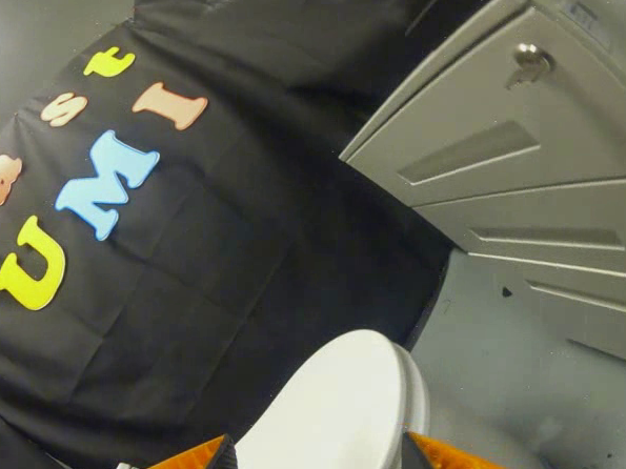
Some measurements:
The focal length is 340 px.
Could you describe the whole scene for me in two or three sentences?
A black sheet with creases fills much of the view, with blue, yellow-green and peach letter shapes on it. To the right is a grey drawer cabinet with a key in its lock. A smooth white object and orange-tipped gripper fingers appear along the bottom.
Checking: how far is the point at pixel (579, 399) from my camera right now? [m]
The depth is 0.413m.
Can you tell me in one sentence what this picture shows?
Colourful letter cutouts lie on a black sheet beside a grey cabinet with drawers and a smooth white object.
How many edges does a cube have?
A cube has twelve edges.
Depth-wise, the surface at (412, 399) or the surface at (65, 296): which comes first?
The surface at (412, 399) is closer.
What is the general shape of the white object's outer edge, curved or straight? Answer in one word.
Curved
